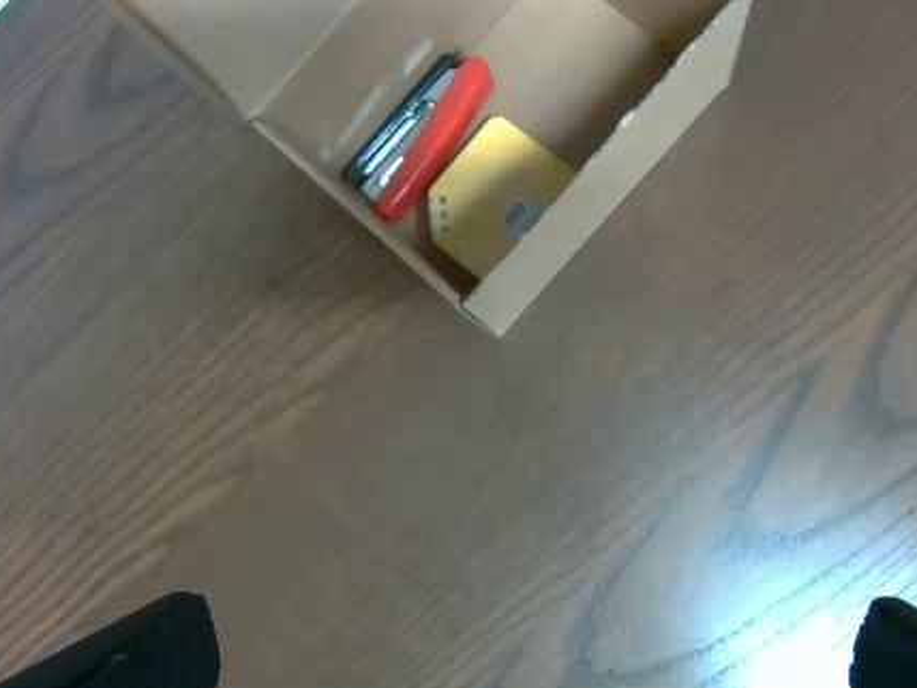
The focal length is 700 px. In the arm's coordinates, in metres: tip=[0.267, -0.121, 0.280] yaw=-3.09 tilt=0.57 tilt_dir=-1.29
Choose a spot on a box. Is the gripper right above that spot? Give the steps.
Box: at (611, 67)
Where the gripper would land: (599, 500)
Error right in the image ≈ 0.007 m
Error up in the image ≈ 0.246 m
Image right, in the arm's axes = (cos(yaw), sin(yaw)) = (cos(-3.09), sin(-3.09)) = (-0.999, -0.052)
Image up, in the arm's axes = (-sin(yaw), cos(yaw)) = (0.052, -0.999)
Move = error right * image right + error up * image up = 0.007 * (-0.999, -0.052) + 0.246 * (0.052, -0.999) = (0.006, -0.246) m
New position = tip + move = (0.267, -0.121) + (0.006, -0.246) = (0.273, -0.367) m
Distance to move = sqrt(0.006^2 + (-0.246)^2) = 0.246 m
Lined up (within 0.02 m)? 0.246 >= 0.02, so no
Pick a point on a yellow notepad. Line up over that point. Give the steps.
Yellow notepad: at (506, 178)
Where the gripper would land: (599, 500)
Error right in the image ≈ -0.052 m
Error up in the image ≈ 0.179 m
Image right, in the arm's axes = (cos(yaw), sin(yaw)) = (cos(-3.09), sin(-3.09)) = (-0.999, -0.052)
Image up, in the arm's axes = (-sin(yaw), cos(yaw)) = (0.052, -0.999)
Move = error right * image right + error up * image up = -0.052 * (-0.999, -0.052) + 0.179 * (0.052, -0.999) = (0.061, -0.176) m
New position = tip + move = (0.267, -0.121) + (0.061, -0.176) = (0.328, -0.297) m
Distance to move = sqrt(0.061^2 + (-0.176)^2) = 0.186 m
Lined up to begin with (within 0.02 m)? 0.186 >= 0.02, so no
